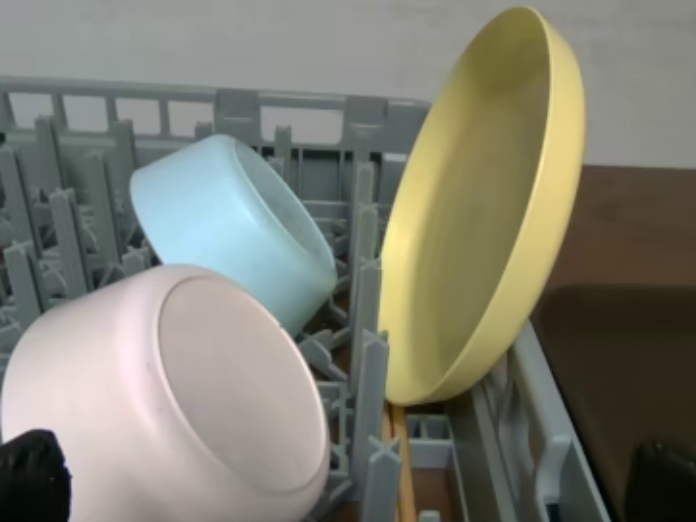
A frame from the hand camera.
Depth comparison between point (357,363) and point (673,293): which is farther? Point (673,293).
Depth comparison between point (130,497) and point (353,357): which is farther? Point (353,357).
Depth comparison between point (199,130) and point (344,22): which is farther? Point (344,22).
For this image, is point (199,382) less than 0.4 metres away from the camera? Yes.
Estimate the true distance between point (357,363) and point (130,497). 0.151 metres.
